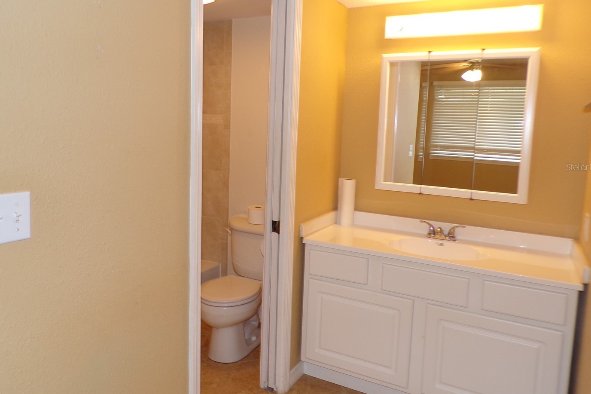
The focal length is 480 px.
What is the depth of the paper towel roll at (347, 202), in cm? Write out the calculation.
Endpoints: (347, 178), (345, 226)
Real span ≈ 29.1 cm
Span in pixels = √((347 - 345)² + (226 - 178)²) = 48 px
Depth = focal length · real span / span in pixels = 480 · 29.1 / 48 = 291.0 cm
